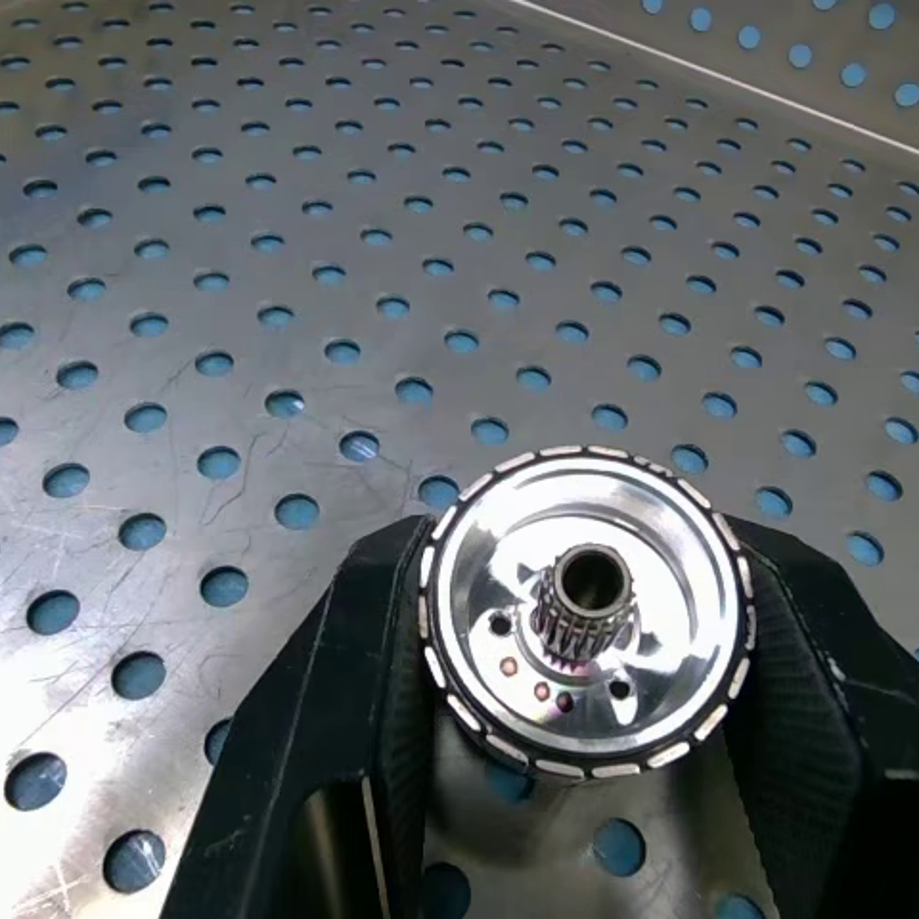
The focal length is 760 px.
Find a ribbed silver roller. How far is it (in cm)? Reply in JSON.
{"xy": [586, 617], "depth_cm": 7.5}
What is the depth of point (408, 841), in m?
0.070
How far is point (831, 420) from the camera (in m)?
0.135
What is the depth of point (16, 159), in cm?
15.3
